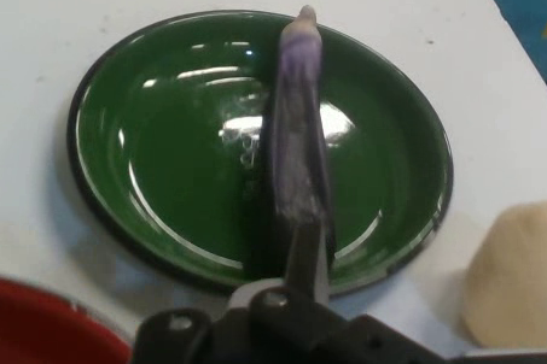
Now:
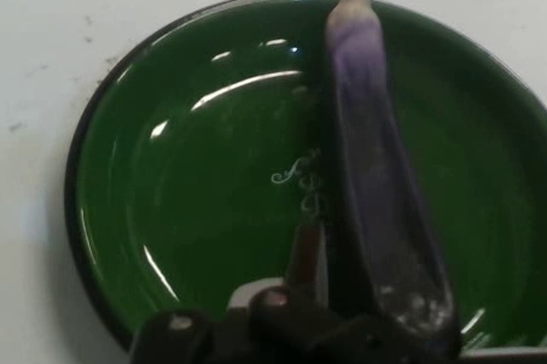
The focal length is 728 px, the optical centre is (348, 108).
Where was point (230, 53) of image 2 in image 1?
[204, 45]
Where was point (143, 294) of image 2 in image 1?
[112, 188]
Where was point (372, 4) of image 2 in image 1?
[318, 26]
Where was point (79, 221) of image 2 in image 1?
[75, 130]
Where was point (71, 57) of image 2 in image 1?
[88, 39]
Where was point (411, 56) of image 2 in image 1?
[344, 69]
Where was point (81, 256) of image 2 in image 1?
[73, 151]
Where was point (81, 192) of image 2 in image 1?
[80, 114]
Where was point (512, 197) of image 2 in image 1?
[402, 174]
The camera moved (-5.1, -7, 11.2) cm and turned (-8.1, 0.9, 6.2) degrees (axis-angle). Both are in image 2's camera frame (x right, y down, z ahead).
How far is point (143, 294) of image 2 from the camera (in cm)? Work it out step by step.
Match in image 1: (112, 188)
Lens distortion: small
With the camera's turn undone = (112, 188) rotated by (8.1, -0.9, -6.2) degrees = (106, 111)
Disparity in y = 111 - 294 = -183 px
Pixels from centre = 111 - 108 = 3 px
Depth = (focal length * move down - pixels from centre * move ahead) / disparity = (728 * (-7) - 3 * 11.2) / (-183) = (-5096 - 33.6) / (-183) = -5129.6 / (-183) = 28.0 cm
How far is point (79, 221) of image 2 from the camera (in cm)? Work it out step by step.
Match in image 1: (75, 130)
Lens distortion: small
With the camera's turn undone = (75, 130) rotated by (8.1, -0.9, -6.2) degrees = (60, 57)
Disparity in y = 57 - 221 = -164 px
Pixels from centre = 57 - 108 = -51 px
Depth = (focal length * move down - pixels from centre * move ahead) / disparity = (728 * (-7) - (-51) * 11.2) / (-164) = (-5096 - (-571.2)) / (-164) = -4524.8 / (-164) = 27.6 cm
